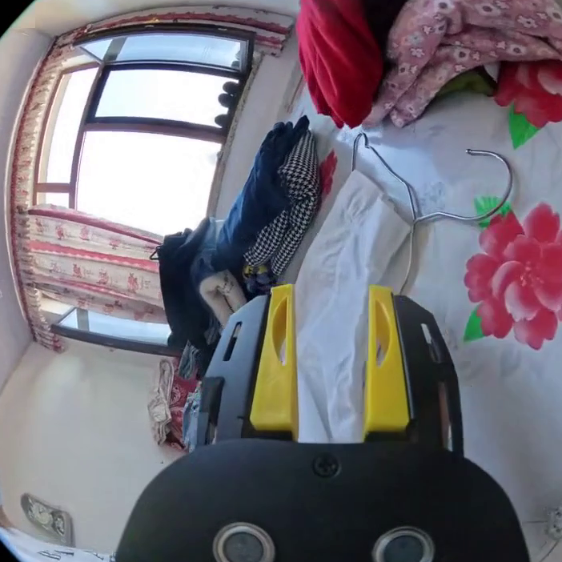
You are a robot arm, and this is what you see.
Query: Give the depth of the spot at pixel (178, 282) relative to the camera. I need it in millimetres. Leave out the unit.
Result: 697
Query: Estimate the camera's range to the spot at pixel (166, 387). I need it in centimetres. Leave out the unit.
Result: 175.8
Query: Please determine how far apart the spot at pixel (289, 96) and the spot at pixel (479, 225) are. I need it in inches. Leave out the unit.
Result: 85.4
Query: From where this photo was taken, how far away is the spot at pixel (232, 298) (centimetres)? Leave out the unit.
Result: 75.6
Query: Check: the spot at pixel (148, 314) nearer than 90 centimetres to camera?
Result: no
